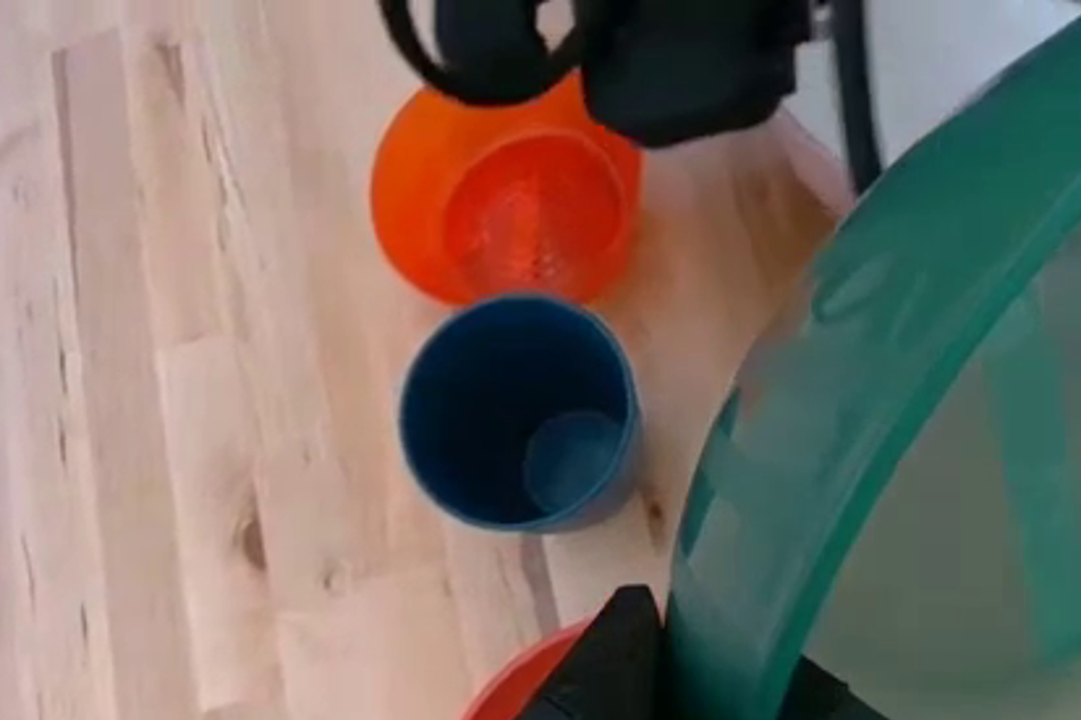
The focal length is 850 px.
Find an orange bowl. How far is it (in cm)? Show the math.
Pixel: (506, 184)
Edges: (370, 192), (637, 187)
Apparent size = sqrt((637 - 370)**2 + (192 - 187)**2) = 267 px
True size ~ 11.7 cm
Distance = focal length * true size / apparent size = 850 * 11.7 / 267 = 37.2 cm
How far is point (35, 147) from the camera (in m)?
0.464
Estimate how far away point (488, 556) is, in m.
0.375
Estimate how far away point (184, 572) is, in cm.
40.3
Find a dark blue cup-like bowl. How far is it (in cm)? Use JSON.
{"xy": [516, 409], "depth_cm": 35.2}
